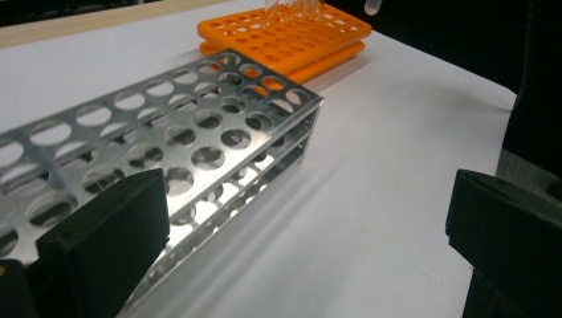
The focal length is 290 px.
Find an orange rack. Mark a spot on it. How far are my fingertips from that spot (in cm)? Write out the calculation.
Where the fingertips would meet: at (305, 178), depth ≈ 11.4 cm
Orange rack: at (302, 45), depth ≈ 34.6 cm
Forward = object depth - fingertip depth = 34.6 - 11.4 = 23.2 cm
Right of the fingertips ≈ 1.7 cm
Down from the fingertips ≈ -14.4 cm
Distance = √(forward² + right² + down²) = √(23.2² + 1.7² + (-14.4)²) = 27.4 cm
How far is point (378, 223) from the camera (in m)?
0.247
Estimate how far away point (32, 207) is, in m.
0.125
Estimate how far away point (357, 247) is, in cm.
22.7
